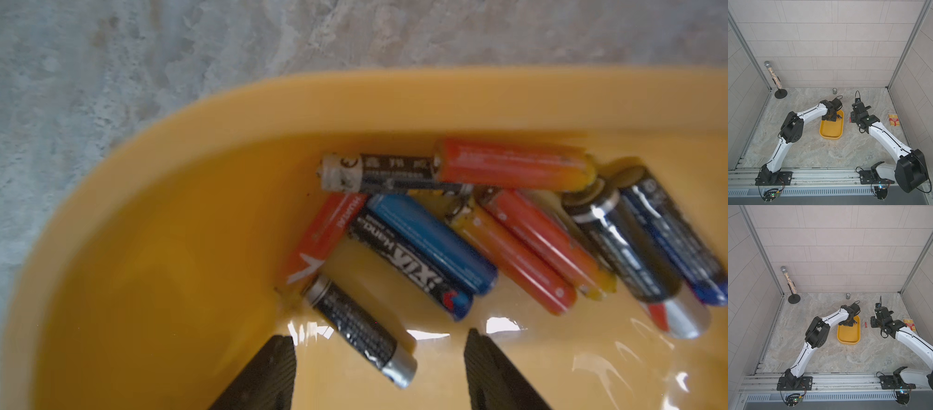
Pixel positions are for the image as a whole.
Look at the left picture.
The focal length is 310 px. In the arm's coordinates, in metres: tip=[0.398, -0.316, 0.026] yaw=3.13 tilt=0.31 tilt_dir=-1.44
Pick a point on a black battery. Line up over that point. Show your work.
Black battery: pixel (358, 325)
Going straight down, the gripper lands at: (384, 330)
Gap right in the picture ≈ -0.008 m
Gap up in the picture ≈ 0.003 m
Picture right, in the arm's axes = (cos(yaw), sin(yaw)) = (cos(3.13), sin(3.13)) = (-1.000, 0.012)
Picture up, in the arm's axes = (-sin(yaw), cos(yaw)) = (-0.012, -1.000)
Move = gap right × picture right + gap up × picture up = -0.008 × (-1.000, 0.012) + 0.003 × (-0.012, -1.000) = (0.008, -0.003) m
Target = tip + move = (0.398, -0.316) + (0.008, -0.003) = (0.406, -0.319) m
Length of the move = √(0.008² + (-0.003)²) = 0.009 m
Already lined up (within 0.02 m)? 0.009 < 0.02, so yes
